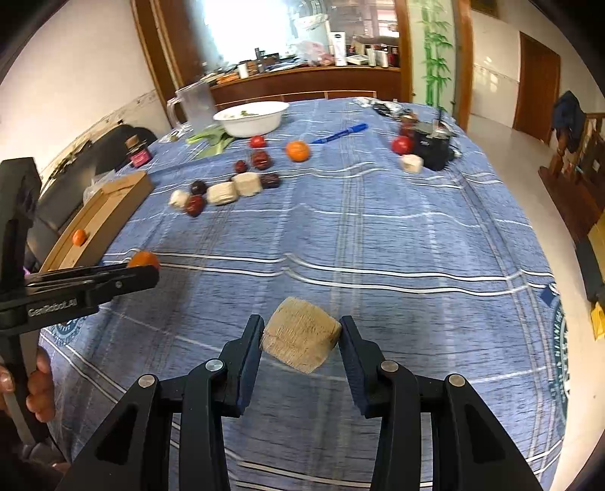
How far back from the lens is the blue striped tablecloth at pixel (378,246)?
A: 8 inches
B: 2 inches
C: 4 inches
A
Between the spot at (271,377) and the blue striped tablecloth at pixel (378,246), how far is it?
5 inches
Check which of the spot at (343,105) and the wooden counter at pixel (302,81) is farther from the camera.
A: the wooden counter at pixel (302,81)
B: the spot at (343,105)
A
